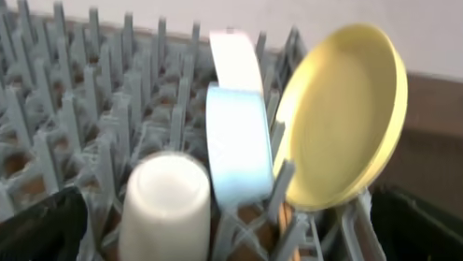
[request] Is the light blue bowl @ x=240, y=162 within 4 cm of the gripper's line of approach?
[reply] no
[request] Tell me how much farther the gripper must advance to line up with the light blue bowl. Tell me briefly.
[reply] 12 cm ahead.
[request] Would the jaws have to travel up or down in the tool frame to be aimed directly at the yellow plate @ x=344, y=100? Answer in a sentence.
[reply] To aim directly at the yellow plate @ x=344, y=100, the end effector must shift, in its own frame, down.
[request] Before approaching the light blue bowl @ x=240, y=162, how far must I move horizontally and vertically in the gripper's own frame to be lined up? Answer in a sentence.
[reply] It's 1 cm to the right and 8 cm down in the gripper's frame.
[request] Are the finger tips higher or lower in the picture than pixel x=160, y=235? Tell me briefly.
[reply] In the picture, the finger tips appear higher than pixel x=160, y=235.
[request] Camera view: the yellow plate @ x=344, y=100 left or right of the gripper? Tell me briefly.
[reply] Going by the photo, right.
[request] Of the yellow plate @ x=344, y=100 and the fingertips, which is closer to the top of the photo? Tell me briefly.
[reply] The yellow plate @ x=344, y=100 is closer to the top edge than the fingertips.
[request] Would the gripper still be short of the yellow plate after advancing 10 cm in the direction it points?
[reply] yes
